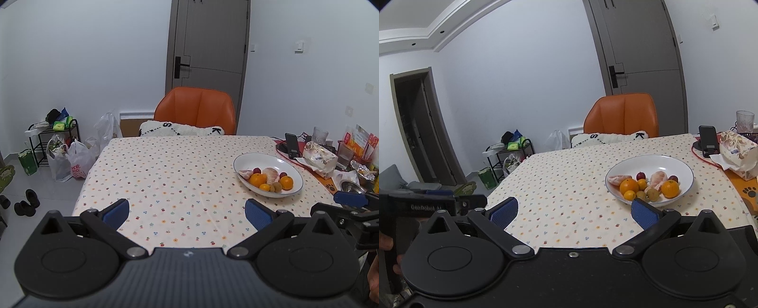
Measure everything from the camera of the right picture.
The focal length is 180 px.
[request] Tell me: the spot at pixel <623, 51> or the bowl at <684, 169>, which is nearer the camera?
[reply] the bowl at <684, 169>
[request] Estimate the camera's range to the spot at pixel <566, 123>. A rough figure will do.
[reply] 7 ft
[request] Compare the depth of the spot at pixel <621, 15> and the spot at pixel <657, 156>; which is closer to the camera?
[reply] the spot at pixel <657, 156>
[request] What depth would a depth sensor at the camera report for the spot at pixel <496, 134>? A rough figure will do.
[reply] 7 ft
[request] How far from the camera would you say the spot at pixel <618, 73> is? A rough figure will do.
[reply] 5 ft
